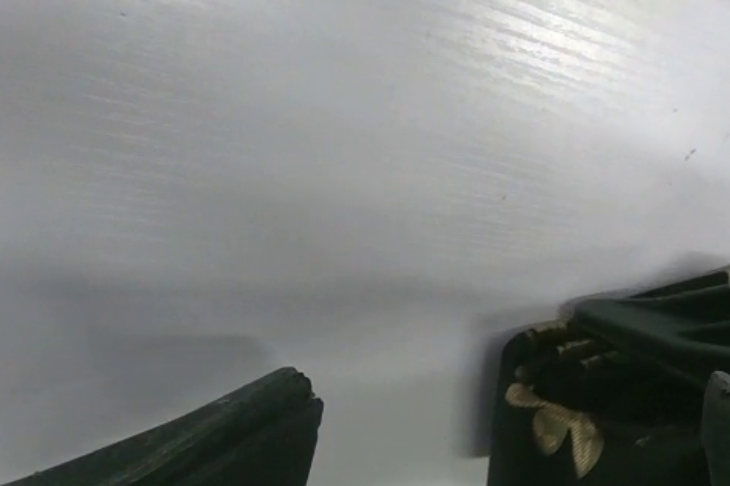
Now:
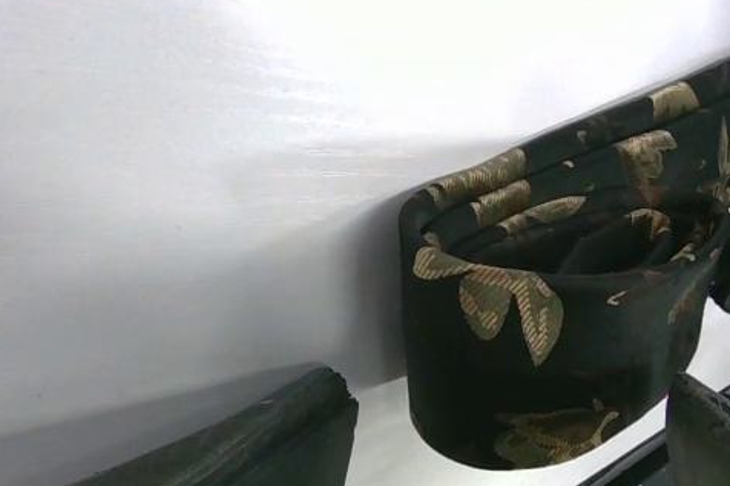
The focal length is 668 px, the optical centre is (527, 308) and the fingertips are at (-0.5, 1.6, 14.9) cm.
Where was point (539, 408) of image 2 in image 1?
out of view
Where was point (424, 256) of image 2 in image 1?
[513, 390]
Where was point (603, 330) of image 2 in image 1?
[630, 462]
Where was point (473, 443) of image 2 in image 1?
out of view
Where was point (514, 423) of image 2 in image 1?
out of view
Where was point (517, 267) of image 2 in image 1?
[578, 407]
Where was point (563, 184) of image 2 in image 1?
[634, 338]
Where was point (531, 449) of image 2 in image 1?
out of view
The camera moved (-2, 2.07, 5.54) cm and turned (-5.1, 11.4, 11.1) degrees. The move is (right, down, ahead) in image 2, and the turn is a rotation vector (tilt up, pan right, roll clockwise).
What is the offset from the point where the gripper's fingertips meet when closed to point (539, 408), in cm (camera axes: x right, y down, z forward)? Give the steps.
Same point in image 1: out of view, so can't triangulate
Estimated depth ~ 13.8 cm
Right of the camera = (x - centre x) * depth / focal length = (539 - 527) * 13.8 / 668 = 0.2 cm
Down from the camera = (y - centre y) * depth / focal length = (408 - 308) * 13.8 / 668 = 2.1 cm
Offset = (right, down, depth) - fingertips = (0.2, 2.1, 13.8) - (-0.5, 1.6, 14.9) = (0.7, 0.5, -1.1) cm
If I closed now, would that point be between the fingertips? yes
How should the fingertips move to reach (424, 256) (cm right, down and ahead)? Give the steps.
Same point in image 1: (513, 390)
Lens distortion: small
Without the rotation = (513, 390) rotated by (5.1, -11.4, -11.1) degrees = (390, 346)
Disparity in y = 346 - 256 = 90 px
Pixels from centre = 346 - 308 = 38 px
Depth = (focal length * move down - pixels from centre * move ahead) / disparity = (668 * 2.07 - 38 * 5.54) / 90 = (1382.76 - 210.52) / 90 = 1172.24 / 90 = 13.0 cm
Right of the camera = (x - centre x) * depth / focal length = (424 - 527) * 13.0 / 668 = -2.0 cm
Down from the camera = (y - centre y) * depth / focal length = (256 - 308) * 13.0 / 668 = -1.0 cm
Offset = (right, down, depth) - fingertips = (-2.0, -1.0, 13.0) - (-0.5, 1.6, 14.9) = (-1.5, -2.6, -1.9) cm
If I closed now, would that point be between the fingertips? no
